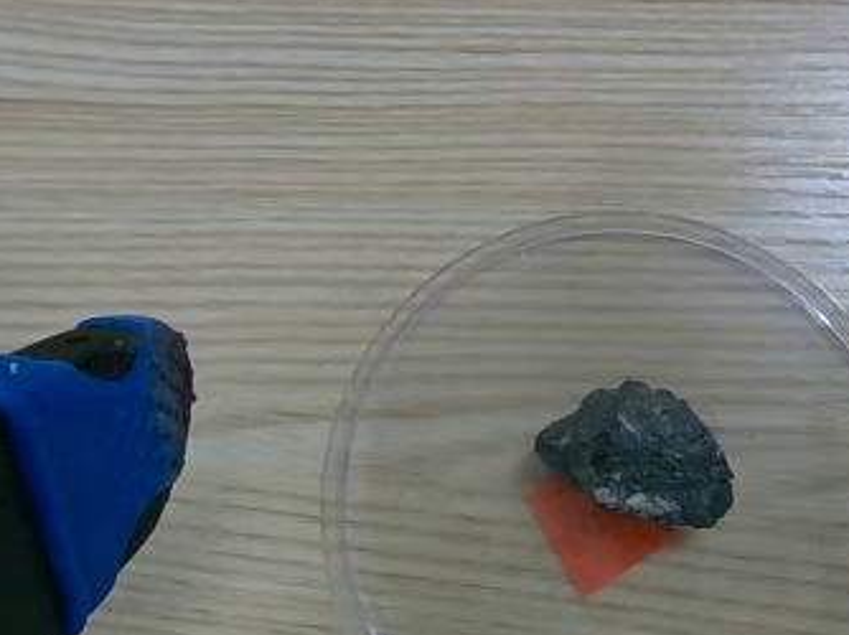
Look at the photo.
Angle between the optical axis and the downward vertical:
16°
